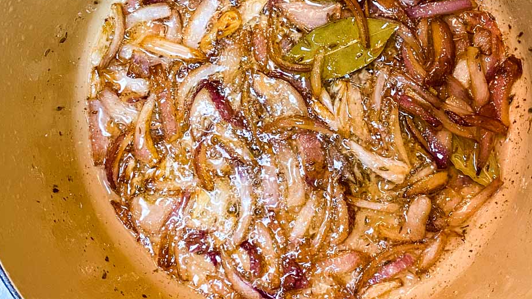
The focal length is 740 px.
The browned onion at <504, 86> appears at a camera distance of 37.7 centimeters.
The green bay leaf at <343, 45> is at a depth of 37.0 centimeters.
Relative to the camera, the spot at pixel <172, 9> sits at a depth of 38.6 centimeters.
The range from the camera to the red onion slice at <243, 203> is 37.9 centimeters.
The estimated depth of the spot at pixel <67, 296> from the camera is 34.5 centimeters.
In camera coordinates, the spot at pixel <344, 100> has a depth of 37.2 centimeters.
